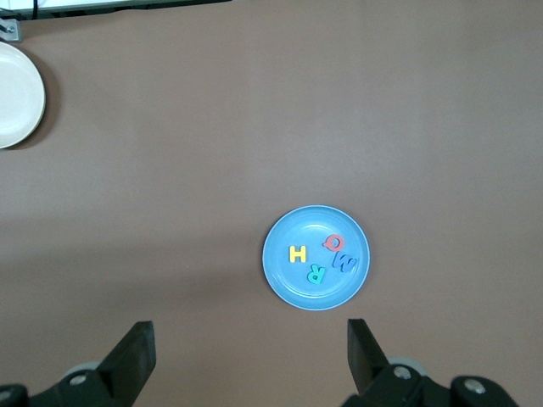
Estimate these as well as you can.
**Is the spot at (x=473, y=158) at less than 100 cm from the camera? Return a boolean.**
True

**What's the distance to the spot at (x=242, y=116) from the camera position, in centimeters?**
About 61.9 cm

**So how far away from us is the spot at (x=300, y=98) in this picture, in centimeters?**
About 61.6 cm

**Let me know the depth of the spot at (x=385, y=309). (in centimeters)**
About 63.1 cm

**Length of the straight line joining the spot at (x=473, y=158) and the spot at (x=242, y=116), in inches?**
About 17.5 in

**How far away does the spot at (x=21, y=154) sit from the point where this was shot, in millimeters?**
About 630 mm

